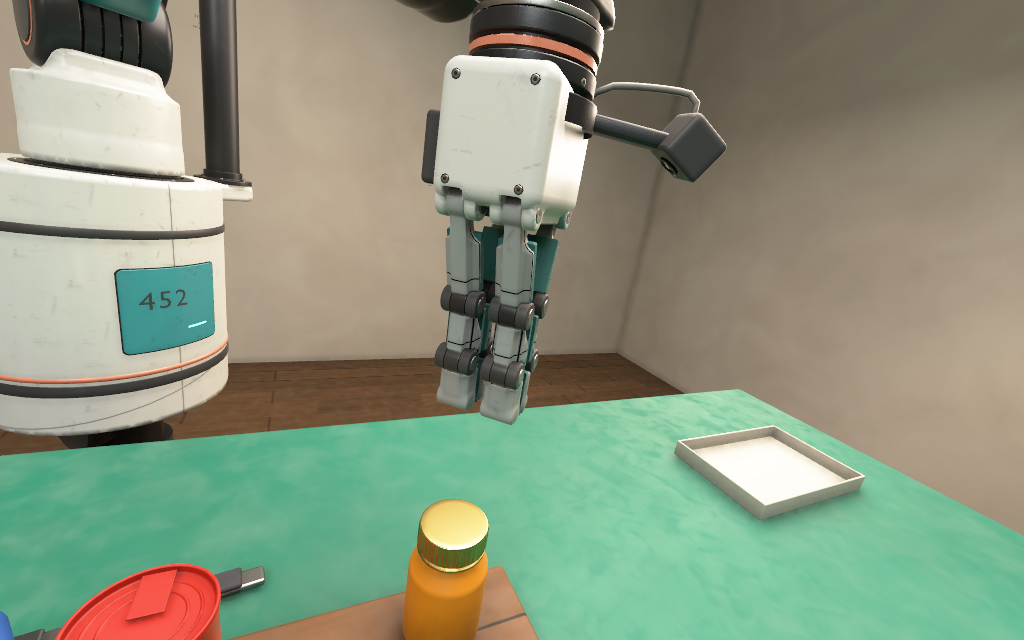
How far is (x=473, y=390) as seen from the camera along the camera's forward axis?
0.247 m

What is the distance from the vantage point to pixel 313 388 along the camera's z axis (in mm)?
2125

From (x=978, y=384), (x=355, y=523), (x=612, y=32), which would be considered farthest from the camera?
(x=612, y=32)

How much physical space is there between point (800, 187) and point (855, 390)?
40.78 inches

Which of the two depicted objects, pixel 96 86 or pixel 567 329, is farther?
pixel 567 329

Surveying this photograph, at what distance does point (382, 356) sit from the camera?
2592 mm

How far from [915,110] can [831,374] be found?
1179mm

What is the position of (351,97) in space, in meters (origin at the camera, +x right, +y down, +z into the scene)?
(-0.797, -1.105, 2.101)

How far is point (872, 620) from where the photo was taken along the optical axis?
380mm

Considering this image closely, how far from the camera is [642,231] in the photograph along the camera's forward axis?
3137mm

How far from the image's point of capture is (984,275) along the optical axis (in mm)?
1584

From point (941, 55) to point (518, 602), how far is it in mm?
2546

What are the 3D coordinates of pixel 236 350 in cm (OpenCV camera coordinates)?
(-146.0, 16.2, 224.0)

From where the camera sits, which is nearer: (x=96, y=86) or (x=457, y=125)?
(x=457, y=125)

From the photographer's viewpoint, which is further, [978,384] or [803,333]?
[803,333]

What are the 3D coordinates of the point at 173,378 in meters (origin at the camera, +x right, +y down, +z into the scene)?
(-0.494, 0.085, 0.617)

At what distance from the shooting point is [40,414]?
54.3cm

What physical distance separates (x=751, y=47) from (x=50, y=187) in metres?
3.060

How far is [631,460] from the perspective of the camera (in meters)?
0.570

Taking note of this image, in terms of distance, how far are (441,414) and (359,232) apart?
1088 mm

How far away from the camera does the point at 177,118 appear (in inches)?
23.22

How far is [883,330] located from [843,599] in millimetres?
1978

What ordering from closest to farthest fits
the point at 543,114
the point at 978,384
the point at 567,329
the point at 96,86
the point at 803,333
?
the point at 543,114 < the point at 96,86 < the point at 978,384 < the point at 803,333 < the point at 567,329
